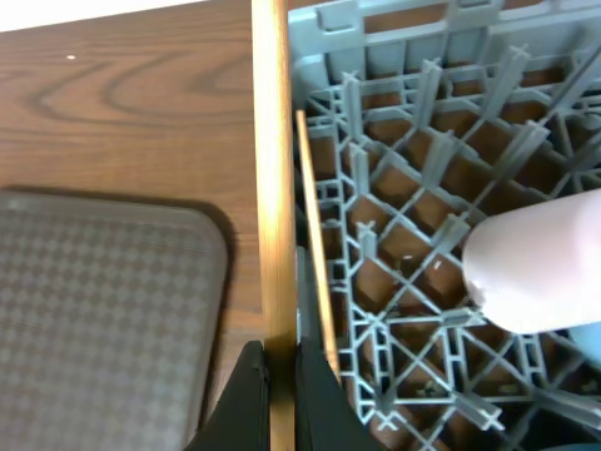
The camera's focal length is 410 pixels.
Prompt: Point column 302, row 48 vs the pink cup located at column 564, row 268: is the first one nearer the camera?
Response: No.

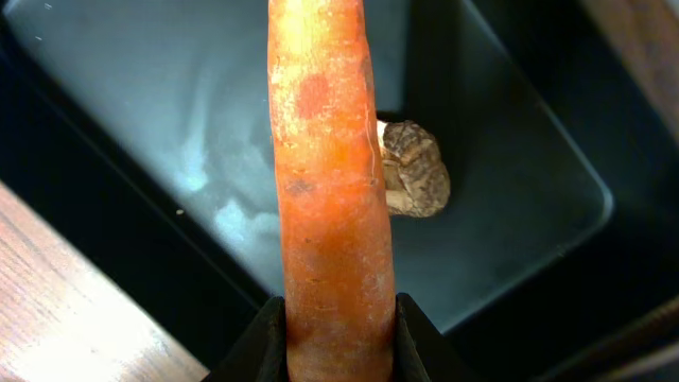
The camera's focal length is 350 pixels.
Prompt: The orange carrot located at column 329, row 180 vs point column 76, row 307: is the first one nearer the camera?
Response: Yes.

